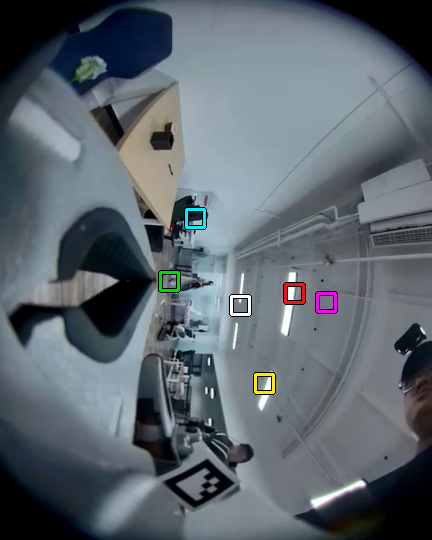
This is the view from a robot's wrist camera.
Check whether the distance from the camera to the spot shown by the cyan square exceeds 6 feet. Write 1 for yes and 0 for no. 1
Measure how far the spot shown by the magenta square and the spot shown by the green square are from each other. 14.8 feet
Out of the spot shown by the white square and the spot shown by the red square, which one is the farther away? the spot shown by the white square
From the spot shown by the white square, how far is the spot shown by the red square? 11.6 feet
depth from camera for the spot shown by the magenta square 6.8 feet
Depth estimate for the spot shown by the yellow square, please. 11.5 feet
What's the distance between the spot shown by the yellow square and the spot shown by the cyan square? 18.4 feet
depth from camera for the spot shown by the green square 14.1 feet
